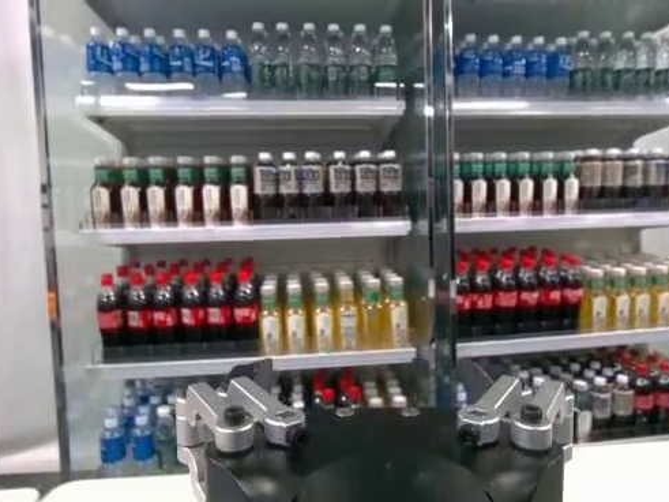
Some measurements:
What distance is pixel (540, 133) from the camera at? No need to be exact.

The depth is 1.6 m.

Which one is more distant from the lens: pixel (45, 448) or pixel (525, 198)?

Pixel (45, 448) is further away.

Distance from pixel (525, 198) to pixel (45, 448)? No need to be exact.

Straight line: 2.0 m.

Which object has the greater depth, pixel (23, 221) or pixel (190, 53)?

My answer is pixel (23, 221).

